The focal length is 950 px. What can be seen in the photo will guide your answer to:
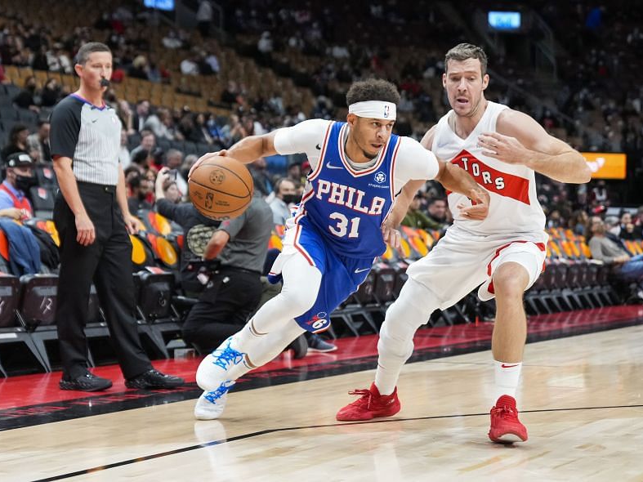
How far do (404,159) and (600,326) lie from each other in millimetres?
7456

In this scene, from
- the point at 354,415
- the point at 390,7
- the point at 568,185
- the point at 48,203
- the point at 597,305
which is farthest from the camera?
the point at 390,7

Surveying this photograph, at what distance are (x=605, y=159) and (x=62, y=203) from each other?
70.8ft

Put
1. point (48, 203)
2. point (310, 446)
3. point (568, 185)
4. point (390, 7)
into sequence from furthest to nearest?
point (390, 7)
point (568, 185)
point (48, 203)
point (310, 446)

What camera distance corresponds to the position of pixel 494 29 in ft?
105

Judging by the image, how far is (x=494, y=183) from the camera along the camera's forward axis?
452 cm

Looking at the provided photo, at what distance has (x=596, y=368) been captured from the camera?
22.7 ft

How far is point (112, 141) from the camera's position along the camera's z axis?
18.5 feet

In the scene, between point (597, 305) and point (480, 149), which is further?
point (597, 305)

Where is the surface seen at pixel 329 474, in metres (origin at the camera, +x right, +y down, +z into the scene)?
(0.03, 0.84, 3.41)

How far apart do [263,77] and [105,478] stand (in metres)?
20.0

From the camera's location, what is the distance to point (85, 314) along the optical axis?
5624 millimetres

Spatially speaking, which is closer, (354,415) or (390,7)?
(354,415)

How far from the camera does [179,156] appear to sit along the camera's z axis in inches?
385

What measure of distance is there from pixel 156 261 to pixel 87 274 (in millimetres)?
2336

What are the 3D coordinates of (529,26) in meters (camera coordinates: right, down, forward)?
(7.00, -7.21, 31.80)

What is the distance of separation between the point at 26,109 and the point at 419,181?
9813mm

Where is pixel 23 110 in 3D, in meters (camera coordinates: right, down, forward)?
(-4.15, -1.81, 13.16)

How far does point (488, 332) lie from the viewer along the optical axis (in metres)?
10.1

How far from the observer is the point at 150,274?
23.8ft

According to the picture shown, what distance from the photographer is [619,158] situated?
25.0 meters

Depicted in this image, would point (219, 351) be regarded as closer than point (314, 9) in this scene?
Yes

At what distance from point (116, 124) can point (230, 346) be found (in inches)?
72.2
